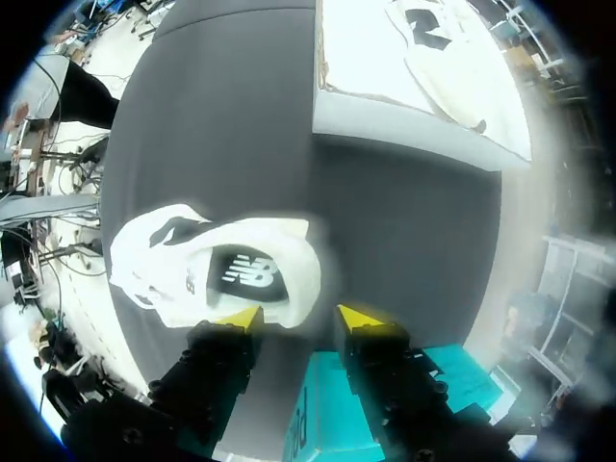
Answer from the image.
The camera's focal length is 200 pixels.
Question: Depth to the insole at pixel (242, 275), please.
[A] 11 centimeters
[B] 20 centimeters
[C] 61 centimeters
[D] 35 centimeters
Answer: B

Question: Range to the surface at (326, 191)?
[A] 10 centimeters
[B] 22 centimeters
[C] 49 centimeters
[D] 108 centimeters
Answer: B

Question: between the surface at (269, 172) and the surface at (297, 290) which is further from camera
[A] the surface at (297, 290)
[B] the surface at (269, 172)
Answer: B

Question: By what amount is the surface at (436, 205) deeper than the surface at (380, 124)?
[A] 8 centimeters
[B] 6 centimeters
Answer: B

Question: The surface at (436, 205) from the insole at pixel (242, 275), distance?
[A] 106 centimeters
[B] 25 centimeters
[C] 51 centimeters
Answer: B

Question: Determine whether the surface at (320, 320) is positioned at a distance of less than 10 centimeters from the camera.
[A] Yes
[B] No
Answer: B

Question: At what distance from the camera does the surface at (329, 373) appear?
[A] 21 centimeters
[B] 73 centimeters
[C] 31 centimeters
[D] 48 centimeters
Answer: A

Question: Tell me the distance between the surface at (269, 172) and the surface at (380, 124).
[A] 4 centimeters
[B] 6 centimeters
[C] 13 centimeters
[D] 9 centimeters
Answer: C

